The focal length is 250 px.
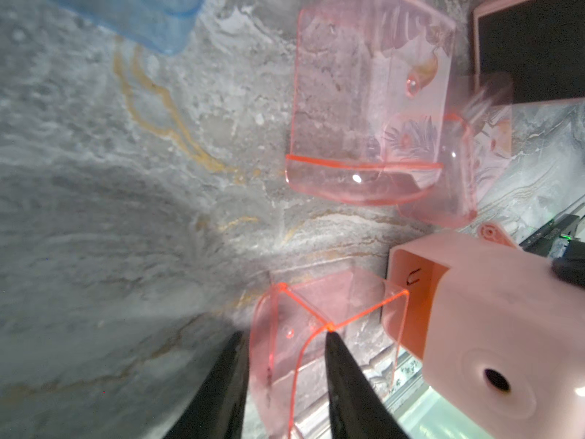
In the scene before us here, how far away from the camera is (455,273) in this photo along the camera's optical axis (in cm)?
10.8

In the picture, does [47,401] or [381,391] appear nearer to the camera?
[47,401]

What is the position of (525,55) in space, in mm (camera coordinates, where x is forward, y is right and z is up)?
(119, 114, 75)

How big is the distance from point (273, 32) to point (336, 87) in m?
0.03

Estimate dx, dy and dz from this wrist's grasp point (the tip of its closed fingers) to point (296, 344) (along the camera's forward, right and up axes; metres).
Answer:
(0.017, 0.004, -0.007)

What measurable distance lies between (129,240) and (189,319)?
33 mm

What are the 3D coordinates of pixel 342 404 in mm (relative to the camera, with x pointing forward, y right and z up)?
(76, 15, -51)

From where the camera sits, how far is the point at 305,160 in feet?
0.29

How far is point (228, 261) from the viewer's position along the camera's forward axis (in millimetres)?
88

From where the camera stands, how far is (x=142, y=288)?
7.5 centimetres

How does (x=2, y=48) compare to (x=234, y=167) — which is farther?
(x=234, y=167)

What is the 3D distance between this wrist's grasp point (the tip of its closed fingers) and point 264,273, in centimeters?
2.8

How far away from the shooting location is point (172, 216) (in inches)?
2.90

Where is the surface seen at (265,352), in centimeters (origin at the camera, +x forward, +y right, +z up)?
(10.6, -1.2, -5.3)

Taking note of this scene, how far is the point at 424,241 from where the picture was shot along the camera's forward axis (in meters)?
0.14

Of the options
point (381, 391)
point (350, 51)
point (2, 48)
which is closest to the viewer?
point (2, 48)

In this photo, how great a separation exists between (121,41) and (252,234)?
6.2 centimetres

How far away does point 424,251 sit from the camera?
0.12 m

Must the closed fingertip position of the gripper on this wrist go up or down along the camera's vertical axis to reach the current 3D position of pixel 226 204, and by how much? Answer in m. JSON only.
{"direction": "up", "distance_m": 0.051}

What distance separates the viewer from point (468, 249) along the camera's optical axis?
129 millimetres

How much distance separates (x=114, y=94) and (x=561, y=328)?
0.471ft

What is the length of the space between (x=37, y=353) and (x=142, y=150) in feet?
0.19

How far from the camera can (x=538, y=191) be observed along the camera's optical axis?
26.2 cm

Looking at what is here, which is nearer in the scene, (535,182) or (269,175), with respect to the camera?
(269,175)

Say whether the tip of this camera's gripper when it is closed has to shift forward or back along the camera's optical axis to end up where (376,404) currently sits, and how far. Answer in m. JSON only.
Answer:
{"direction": "back", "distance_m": 0.033}

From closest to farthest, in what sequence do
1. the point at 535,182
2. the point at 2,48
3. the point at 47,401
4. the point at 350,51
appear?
the point at 2,48 → the point at 47,401 → the point at 350,51 → the point at 535,182

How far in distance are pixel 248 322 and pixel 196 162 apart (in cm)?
6.1
